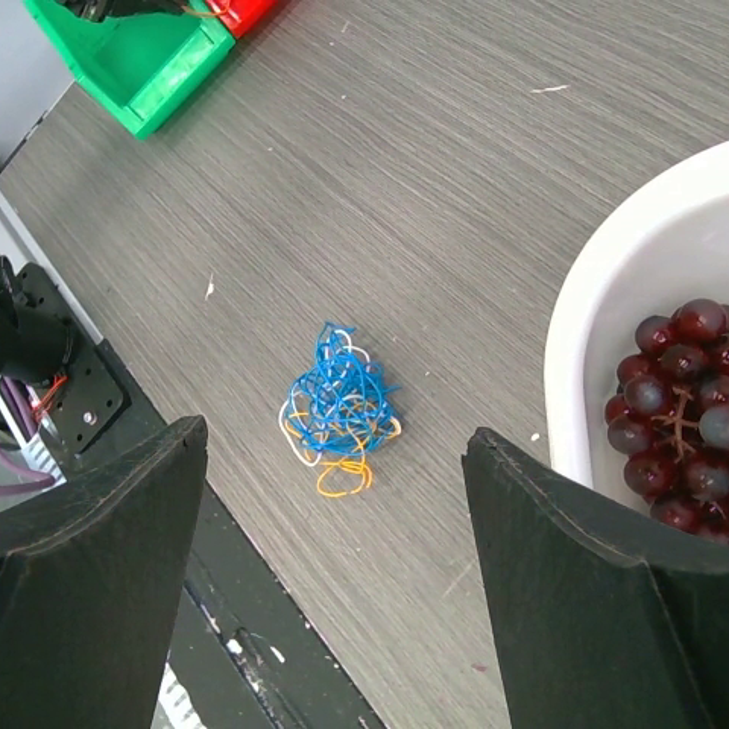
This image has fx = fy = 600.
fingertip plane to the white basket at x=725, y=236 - 11.6 cm.
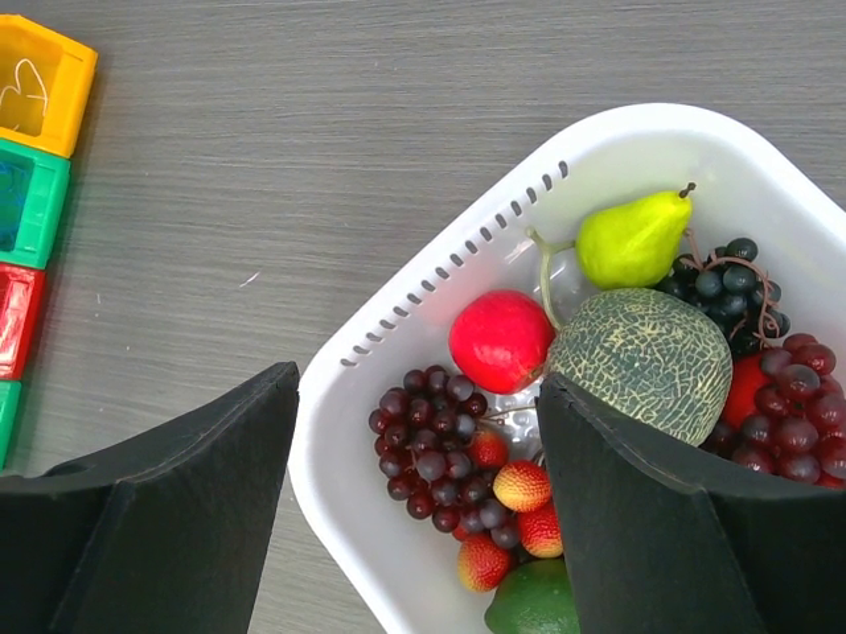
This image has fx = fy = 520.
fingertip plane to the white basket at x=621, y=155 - 19.1 cm.
